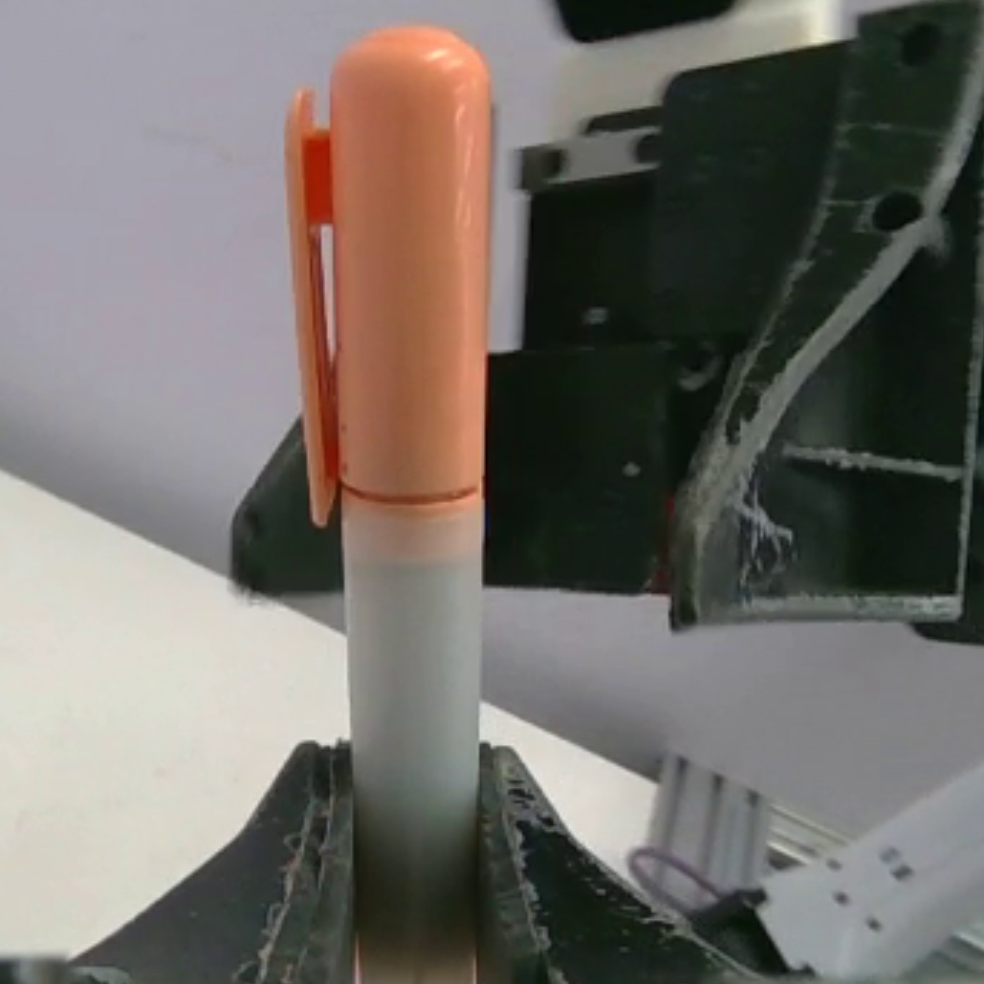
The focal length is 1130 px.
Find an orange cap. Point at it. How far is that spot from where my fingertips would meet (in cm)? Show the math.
Where the fingertips would meet: at (423, 773), depth ≈ 14.9 cm
Orange cap: at (400, 173), depth ≈ 9.3 cm
Forward = object depth − fingertip depth = 9.3 − 14.9 = -5.6 cm
Right of the fingertips ≈ -0.2 cm
Down from the fingertips ≈ -5.6 cm
Distance = √(forward² + right² + down²) = √((-5.6)² + (-0.2)² + (-5.6)²) = 7.9 cm
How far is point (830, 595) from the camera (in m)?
0.167
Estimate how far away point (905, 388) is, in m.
0.188
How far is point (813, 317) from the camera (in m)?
0.162
